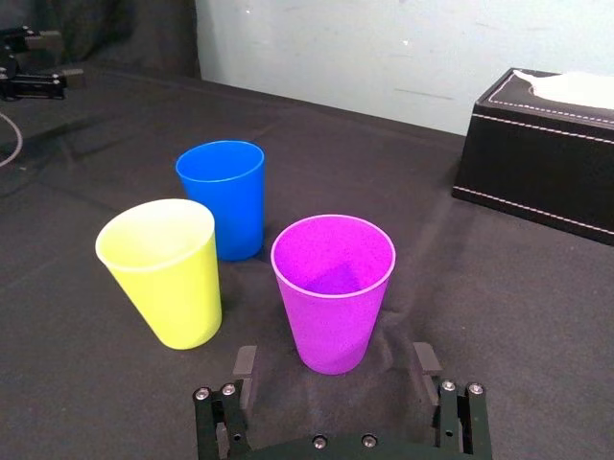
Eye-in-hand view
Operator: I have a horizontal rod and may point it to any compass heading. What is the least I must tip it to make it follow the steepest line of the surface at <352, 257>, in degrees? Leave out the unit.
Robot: 86
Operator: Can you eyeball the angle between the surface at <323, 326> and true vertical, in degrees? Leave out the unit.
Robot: 7
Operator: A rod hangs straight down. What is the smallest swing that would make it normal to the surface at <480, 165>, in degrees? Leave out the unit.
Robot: 89
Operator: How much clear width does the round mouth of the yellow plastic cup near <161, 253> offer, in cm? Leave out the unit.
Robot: 6.0
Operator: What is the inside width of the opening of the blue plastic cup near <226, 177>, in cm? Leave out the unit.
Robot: 6.1
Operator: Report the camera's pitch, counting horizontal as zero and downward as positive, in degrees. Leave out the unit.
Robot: 38
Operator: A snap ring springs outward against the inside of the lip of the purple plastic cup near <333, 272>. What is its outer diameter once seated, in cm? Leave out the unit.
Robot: 6.1
